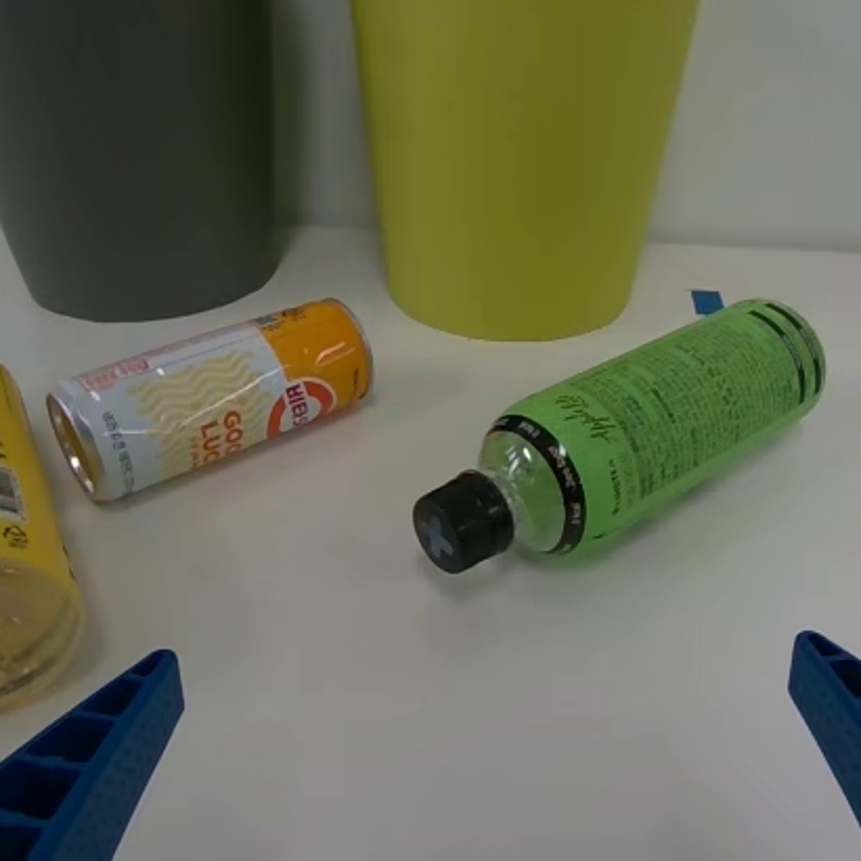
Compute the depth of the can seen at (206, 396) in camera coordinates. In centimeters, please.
34.3

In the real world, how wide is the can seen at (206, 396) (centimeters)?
5.3

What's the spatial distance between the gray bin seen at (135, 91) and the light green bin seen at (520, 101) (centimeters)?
19.5

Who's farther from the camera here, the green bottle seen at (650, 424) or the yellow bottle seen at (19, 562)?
green bottle

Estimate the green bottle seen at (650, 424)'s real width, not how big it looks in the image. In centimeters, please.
6.2

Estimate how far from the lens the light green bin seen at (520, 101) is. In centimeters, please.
39.3

